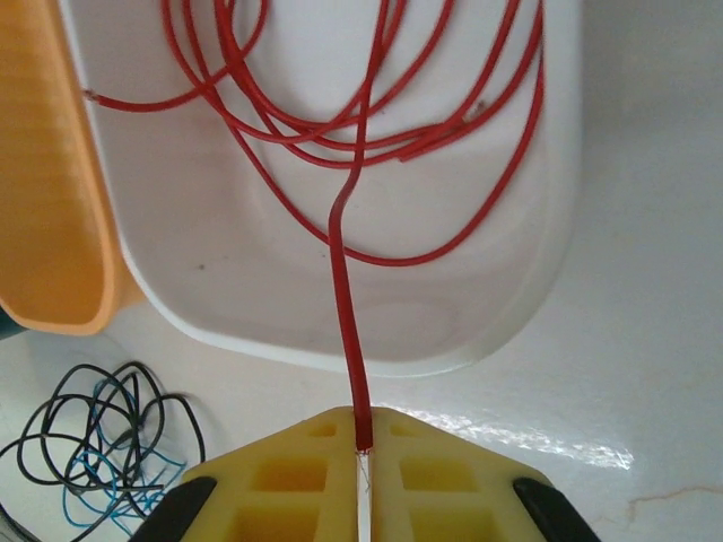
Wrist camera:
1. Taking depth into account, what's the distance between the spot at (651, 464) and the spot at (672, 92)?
Somewhere around 11.8 centimeters.
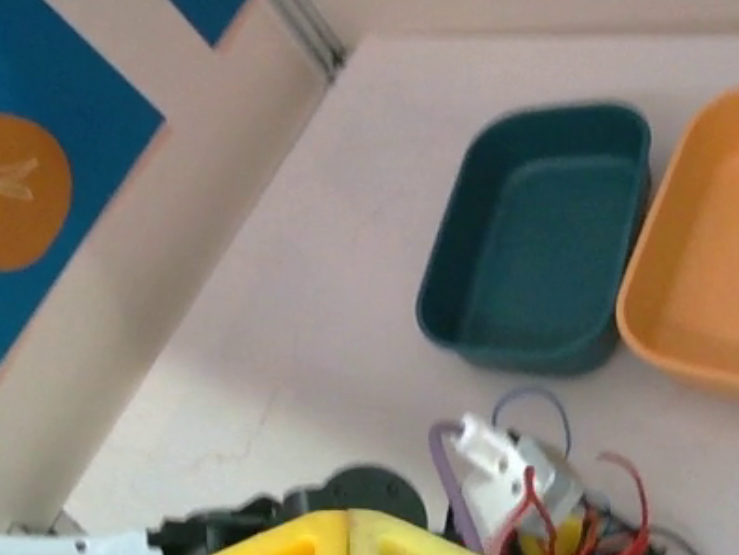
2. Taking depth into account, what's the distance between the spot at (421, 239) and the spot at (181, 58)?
Somewhere around 37.9 centimeters.
